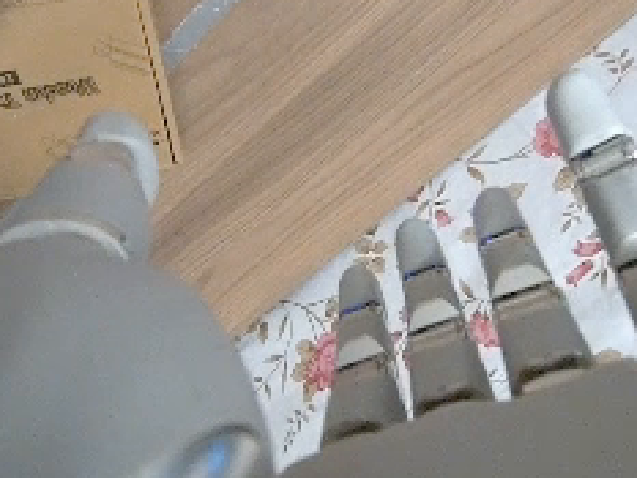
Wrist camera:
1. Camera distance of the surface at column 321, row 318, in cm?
Estimated at 60 cm.
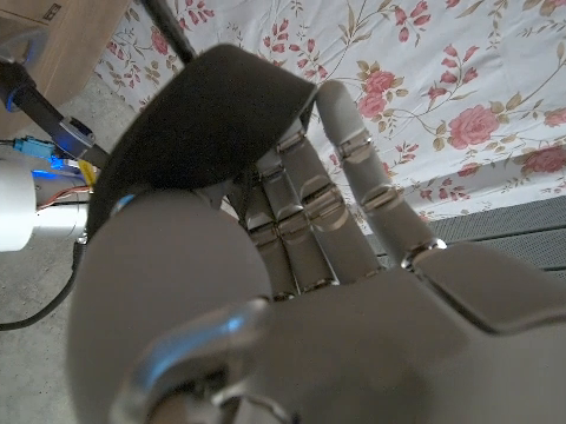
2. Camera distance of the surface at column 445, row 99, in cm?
Estimated at 54 cm.
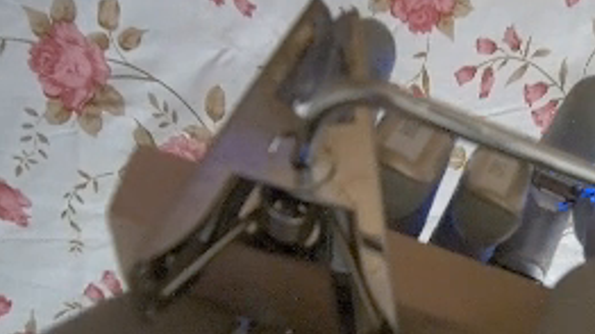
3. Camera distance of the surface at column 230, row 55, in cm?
Estimated at 44 cm.
